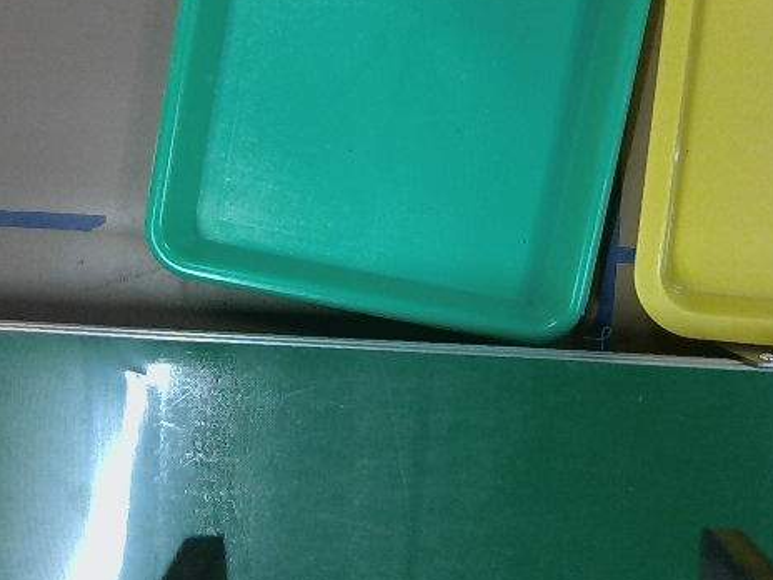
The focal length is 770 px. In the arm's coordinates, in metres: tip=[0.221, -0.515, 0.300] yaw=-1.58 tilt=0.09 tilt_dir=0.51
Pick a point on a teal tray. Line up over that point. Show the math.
Teal tray: at (408, 45)
Spot straight below the gripper: (446, 369)
Gap right in the image ≈ -0.018 m
Gap up in the image ≈ 0.177 m
Image right, in the arm's axes = (cos(yaw), sin(yaw)) = (cos(-1.58), sin(-1.58)) = (-0.009, -1.000)
Image up, in the arm's axes = (-sin(yaw), cos(yaw)) = (1.000, -0.009)
Move = gap right × image right + gap up × image up = -0.018 × (-0.009, -1.000) + 0.177 × (1.000, -0.009) = (0.177, 0.016) m
Target = tip + move = (0.221, -0.515) + (0.177, 0.016) = (0.398, -0.499) m
Length of the move = √(0.177² + 0.016²) = 0.178 m
Lined up to begin with (within 0.02 m)? 0.178 ≥ 0.02, so no
